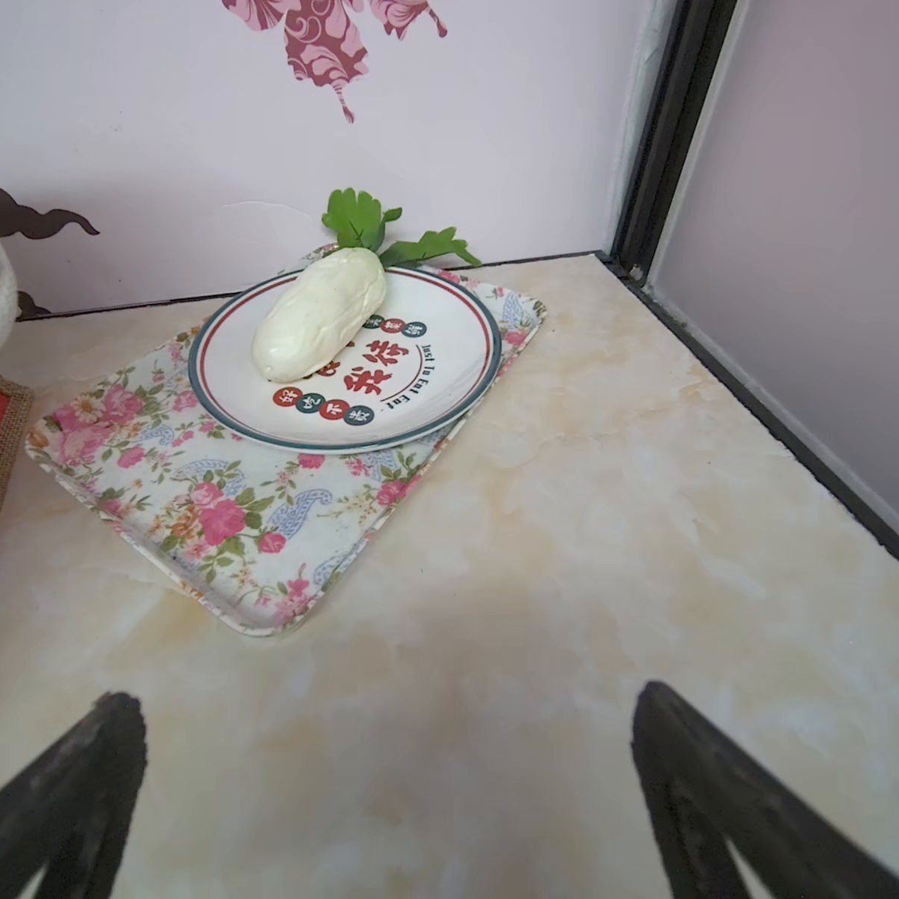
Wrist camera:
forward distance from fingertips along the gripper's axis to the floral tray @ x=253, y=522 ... 15.1cm
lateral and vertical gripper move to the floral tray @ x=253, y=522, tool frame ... Left: 7.1cm; down: 6.7cm
